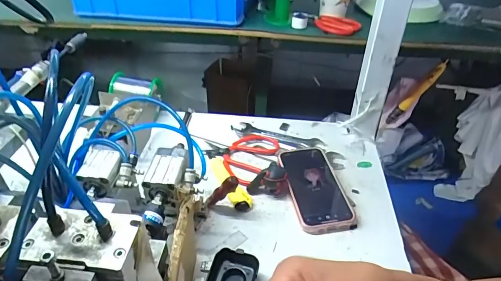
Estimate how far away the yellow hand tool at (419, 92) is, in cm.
84.2
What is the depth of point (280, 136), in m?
0.620
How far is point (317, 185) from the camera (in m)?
0.521
